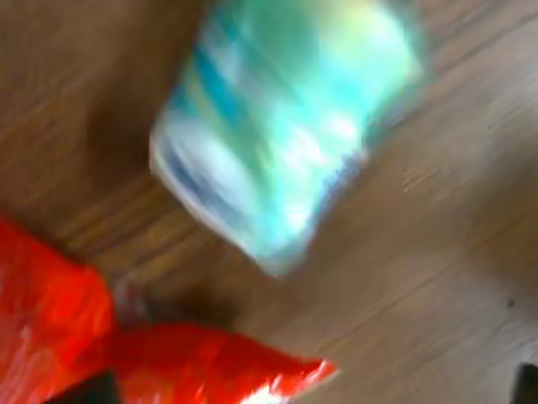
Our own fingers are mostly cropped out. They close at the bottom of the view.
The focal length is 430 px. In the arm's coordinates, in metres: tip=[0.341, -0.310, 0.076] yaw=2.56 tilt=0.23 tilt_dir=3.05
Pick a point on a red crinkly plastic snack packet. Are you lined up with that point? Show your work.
Red crinkly plastic snack packet: pixel (9, 308)
Going straight down, the gripper lands at: (275, 253)
Error right in the image ≈ -0.080 m
Error up in the image ≈ 0.003 m
Image right, in the arm's axes = (cos(yaw), sin(yaw)) = (cos(2.56), sin(2.56)) = (-0.836, 0.549)
Image up, in the arm's axes = (-sin(yaw), cos(yaw)) = (-0.549, -0.836)
Move = error right * image right + error up * image up = -0.080 * (-0.836, 0.549) + 0.003 * (-0.549, -0.836) = (0.065, -0.046) m
New position = tip + move = (0.341, -0.310) + (0.065, -0.046) = (0.406, -0.356) m
Length of the move = sqrt(0.065^2 + (-0.046)^2) = 0.080 m
Lined up (within 0.02 m)? 0.080 >= 0.02, so no
